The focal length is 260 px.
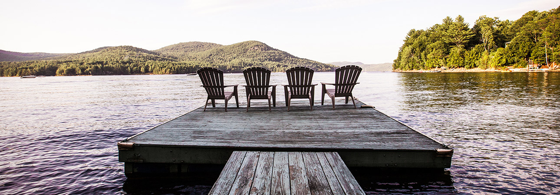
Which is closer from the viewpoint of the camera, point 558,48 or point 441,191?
point 441,191

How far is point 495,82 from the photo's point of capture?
2122cm

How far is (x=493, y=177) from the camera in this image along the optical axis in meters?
3.33

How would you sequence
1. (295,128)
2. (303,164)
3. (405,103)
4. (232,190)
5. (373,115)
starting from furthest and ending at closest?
1. (405,103)
2. (373,115)
3. (295,128)
4. (303,164)
5. (232,190)

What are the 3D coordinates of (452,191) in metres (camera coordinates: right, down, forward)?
(1.99, 1.09, 3.02)

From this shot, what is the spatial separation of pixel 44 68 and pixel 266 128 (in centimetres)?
9089

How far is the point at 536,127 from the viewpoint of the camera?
5820mm

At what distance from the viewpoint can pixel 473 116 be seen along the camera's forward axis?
7395mm

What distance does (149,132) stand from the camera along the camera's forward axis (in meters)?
3.77

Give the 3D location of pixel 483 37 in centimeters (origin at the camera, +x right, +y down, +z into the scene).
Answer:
(4871, -1430, 6256)

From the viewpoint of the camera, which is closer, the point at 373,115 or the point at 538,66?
the point at 373,115

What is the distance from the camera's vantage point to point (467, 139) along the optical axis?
5055mm

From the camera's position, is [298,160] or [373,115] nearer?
[298,160]

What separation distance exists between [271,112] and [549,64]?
2558 inches

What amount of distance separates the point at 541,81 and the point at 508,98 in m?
15.3

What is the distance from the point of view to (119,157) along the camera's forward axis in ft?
10.7

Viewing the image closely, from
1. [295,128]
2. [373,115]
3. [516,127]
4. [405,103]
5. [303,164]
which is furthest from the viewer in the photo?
[405,103]

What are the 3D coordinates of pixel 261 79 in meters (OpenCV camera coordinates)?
(-0.42, -0.40, 5.88)

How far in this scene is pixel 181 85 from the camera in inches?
1130

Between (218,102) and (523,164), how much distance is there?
34.9 ft

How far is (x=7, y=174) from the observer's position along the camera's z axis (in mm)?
3732

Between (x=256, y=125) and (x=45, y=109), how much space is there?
1082 cm

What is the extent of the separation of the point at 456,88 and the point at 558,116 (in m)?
11.2
